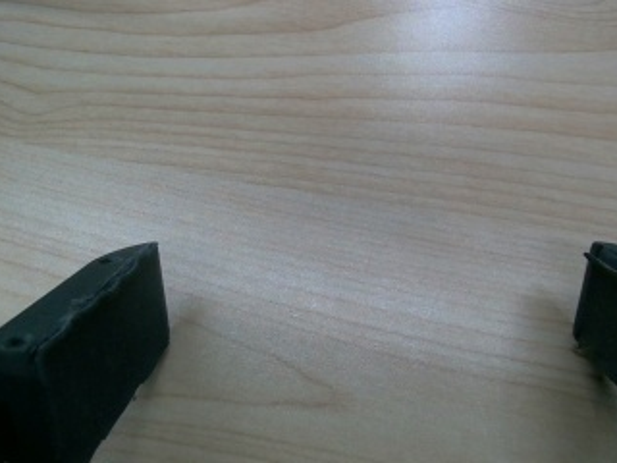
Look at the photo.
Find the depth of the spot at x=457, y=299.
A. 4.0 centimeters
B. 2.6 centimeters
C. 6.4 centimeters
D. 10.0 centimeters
D
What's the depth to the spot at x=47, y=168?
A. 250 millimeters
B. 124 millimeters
B
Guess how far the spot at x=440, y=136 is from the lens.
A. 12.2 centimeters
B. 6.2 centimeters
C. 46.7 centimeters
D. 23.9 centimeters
A
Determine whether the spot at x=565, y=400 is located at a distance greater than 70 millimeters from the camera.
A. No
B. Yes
B
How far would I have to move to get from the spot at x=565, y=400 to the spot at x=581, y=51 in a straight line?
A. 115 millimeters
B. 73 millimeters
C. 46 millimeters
A
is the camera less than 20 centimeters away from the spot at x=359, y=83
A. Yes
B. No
A
